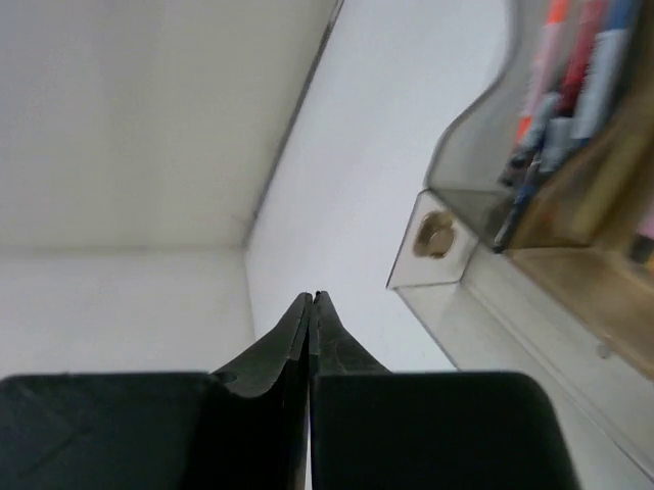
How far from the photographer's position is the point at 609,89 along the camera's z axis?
193 millimetres

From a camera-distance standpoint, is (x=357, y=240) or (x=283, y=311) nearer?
(x=357, y=240)

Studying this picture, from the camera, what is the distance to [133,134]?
660 millimetres

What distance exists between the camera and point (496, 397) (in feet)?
0.105

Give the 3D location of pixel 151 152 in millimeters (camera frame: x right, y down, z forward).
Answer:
(-312, -168, 707)

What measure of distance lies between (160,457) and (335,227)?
488 millimetres

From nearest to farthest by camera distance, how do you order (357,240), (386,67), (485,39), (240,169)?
(485,39), (386,67), (357,240), (240,169)

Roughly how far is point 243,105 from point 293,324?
61.5 centimetres

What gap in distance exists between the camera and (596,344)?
0.718 feet

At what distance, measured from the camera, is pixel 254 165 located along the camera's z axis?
2.628 feet

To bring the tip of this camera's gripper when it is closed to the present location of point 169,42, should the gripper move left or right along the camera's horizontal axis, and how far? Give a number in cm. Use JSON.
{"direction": "left", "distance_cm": 20.5}

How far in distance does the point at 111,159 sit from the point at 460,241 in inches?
25.60

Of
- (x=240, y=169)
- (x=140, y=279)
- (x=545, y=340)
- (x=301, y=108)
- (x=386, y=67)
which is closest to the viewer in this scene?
(x=545, y=340)

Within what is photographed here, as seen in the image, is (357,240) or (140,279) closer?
(357,240)

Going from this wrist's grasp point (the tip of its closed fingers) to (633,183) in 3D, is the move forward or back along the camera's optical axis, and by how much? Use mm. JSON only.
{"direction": "forward", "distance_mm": 37}

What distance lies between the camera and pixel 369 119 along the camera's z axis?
1.422 ft

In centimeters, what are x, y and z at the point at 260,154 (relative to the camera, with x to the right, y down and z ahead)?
(-13.2, -17.9, 77.5)

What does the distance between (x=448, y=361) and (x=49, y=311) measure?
2.530 ft

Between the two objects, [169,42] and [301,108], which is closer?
[169,42]

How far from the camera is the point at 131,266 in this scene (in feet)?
2.821

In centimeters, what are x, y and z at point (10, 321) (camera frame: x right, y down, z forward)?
(-58.8, 13.5, 73.7)

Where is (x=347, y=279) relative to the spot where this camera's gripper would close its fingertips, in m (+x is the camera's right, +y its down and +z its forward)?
(0.028, 0.018, 0.339)

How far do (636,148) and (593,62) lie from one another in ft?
0.164

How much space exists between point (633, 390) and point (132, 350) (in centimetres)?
81.1

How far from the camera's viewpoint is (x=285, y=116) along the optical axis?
684 mm

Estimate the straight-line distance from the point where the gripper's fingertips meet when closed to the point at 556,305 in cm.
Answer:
16.9

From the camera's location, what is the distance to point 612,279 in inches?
8.22
